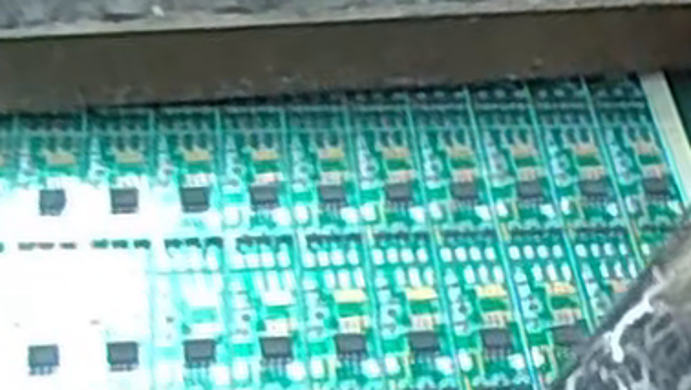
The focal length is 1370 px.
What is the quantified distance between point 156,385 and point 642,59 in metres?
0.11

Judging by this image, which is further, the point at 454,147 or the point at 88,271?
the point at 454,147

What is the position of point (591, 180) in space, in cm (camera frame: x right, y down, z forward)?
(4.5, -0.3, 25.0)

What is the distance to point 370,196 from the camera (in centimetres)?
24.3

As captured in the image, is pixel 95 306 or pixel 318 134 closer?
pixel 95 306

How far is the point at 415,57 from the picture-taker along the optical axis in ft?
0.83

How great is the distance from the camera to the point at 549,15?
252mm

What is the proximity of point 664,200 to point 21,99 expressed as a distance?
11.7 centimetres

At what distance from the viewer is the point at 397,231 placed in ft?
0.78

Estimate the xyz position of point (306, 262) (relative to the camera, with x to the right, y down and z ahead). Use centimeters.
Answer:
(-0.7, 1.1, 23.3)

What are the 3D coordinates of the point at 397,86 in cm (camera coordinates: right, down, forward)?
(1.0, -2.0, 25.9)

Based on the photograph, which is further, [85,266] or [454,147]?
[454,147]

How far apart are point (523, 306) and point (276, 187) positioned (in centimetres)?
4.8

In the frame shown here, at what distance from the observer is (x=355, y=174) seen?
24.7cm

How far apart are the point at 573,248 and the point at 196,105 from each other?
2.89 inches

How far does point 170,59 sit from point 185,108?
0.01 m

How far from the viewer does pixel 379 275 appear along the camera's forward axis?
0.23 m

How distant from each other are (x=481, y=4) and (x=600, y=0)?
0.90 inches

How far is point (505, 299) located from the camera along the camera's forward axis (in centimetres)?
23.1

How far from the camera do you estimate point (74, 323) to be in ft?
0.72

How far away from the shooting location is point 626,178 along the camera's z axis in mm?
252
